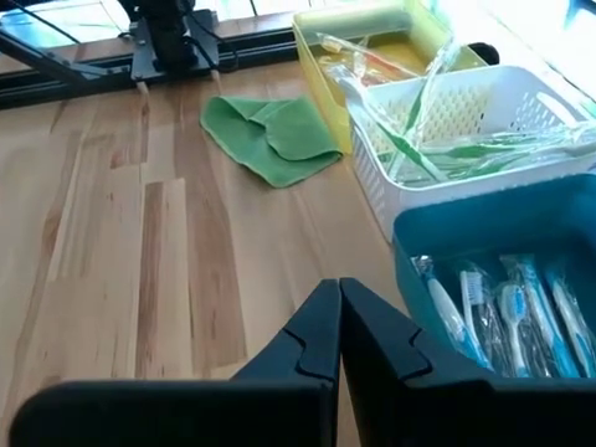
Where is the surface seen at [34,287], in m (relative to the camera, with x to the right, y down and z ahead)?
(-0.243, 0.059, 0.372)

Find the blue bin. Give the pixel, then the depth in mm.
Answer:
[522, 311], 306 mm

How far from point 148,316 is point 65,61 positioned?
42.5cm

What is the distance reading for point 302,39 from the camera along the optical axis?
0.53 meters

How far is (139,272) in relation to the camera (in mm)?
375

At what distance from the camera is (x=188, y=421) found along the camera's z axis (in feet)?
0.12

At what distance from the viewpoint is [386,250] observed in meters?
0.37

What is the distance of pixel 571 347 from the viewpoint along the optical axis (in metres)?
0.29

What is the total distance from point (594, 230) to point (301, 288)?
0.26m

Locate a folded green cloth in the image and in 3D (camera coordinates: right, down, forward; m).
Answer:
[271, 134], at (-0.031, -0.106, 0.479)

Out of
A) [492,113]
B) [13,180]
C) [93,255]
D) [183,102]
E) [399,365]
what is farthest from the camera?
[183,102]

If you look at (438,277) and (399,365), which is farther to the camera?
(438,277)

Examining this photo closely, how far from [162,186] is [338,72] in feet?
0.74

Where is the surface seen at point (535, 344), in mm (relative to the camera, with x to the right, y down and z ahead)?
(176, 90, 292)

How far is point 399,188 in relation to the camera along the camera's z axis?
0.985ft

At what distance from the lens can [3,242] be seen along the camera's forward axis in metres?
0.41

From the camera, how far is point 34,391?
30.8 centimetres

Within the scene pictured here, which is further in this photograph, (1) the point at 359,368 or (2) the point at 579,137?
(2) the point at 579,137

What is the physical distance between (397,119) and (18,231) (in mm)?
405
